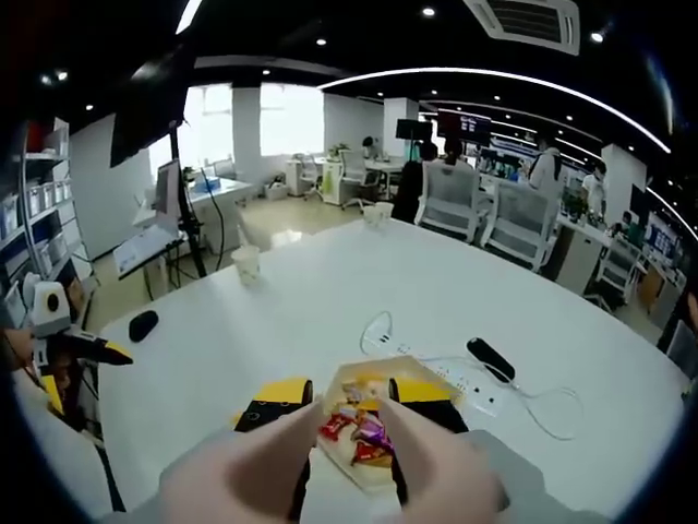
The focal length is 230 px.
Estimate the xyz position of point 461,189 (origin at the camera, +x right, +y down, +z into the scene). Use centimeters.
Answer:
(82.0, -60.6, 150.0)

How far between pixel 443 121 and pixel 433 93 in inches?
127.87

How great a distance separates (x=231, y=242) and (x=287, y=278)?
2029 mm

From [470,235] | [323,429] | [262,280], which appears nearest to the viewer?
[323,429]

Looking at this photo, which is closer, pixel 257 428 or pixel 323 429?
pixel 257 428

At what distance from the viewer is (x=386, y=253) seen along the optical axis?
713 millimetres

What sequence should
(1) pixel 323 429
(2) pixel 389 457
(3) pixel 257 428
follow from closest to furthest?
(3) pixel 257 428
(2) pixel 389 457
(1) pixel 323 429

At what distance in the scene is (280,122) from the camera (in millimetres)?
4014

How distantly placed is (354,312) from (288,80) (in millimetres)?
5313

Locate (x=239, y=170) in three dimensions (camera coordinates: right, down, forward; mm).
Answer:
(-2223, -1991, 3894)

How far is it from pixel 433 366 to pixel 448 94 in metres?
5.79

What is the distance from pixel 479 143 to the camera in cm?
189.5

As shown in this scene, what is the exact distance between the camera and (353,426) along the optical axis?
0.865ft

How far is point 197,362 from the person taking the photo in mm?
333

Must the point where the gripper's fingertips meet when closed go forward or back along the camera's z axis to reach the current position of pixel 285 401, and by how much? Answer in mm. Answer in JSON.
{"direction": "back", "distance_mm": 51}

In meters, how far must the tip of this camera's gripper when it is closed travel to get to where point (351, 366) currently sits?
0.22

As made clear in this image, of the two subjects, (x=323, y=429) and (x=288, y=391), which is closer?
(x=288, y=391)

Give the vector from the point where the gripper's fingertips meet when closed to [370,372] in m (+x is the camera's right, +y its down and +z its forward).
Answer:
(0.018, 0.102, 0.205)

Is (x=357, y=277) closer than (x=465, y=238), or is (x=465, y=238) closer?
(x=357, y=277)

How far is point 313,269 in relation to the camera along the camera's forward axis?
0.63 m

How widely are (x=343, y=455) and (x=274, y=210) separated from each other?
395.1cm

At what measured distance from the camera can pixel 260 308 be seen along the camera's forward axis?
1.568ft

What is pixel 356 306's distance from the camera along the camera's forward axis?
49.9 centimetres

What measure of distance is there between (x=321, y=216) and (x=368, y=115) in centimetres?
400.8

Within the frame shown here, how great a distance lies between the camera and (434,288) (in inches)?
22.01

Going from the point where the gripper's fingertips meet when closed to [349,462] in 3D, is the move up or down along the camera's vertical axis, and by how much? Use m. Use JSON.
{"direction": "down", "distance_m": 0.184}

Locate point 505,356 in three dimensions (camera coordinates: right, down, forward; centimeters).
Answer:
(30.4, 16.9, 36.0)
